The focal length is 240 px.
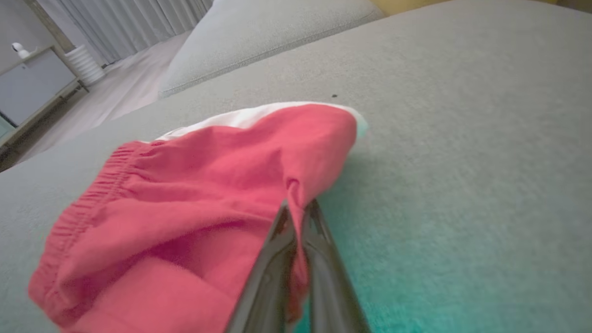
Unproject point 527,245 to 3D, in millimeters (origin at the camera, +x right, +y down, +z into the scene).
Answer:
(98, 33, 97)

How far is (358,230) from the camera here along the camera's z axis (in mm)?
122

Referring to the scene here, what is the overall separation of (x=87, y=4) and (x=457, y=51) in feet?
13.86

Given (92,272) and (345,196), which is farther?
(345,196)

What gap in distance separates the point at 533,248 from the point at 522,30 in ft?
0.75

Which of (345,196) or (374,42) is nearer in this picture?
(345,196)

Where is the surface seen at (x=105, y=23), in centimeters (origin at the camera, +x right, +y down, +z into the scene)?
(-240.0, -181.0, 307.5)

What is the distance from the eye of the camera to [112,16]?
3042 millimetres

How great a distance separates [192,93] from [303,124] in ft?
0.84

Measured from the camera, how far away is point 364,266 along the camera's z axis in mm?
110

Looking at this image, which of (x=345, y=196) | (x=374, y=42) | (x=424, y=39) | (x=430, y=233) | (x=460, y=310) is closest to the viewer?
(x=460, y=310)

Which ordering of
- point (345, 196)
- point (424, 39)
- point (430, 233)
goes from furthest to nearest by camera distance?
point (424, 39), point (345, 196), point (430, 233)

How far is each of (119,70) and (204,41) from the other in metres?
2.92

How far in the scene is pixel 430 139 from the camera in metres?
0.15

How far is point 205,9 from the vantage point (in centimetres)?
314.1

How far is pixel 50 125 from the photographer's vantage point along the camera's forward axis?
2.08 meters

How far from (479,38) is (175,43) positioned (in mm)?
3296

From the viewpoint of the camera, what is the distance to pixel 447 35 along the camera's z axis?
0.24m

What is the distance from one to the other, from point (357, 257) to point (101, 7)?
166.29 inches

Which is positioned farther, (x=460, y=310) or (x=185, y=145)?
(x=185, y=145)

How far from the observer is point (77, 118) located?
75.78 inches

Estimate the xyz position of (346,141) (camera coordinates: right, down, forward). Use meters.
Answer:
(0.024, -0.012, 0.117)

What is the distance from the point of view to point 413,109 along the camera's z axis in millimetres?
173
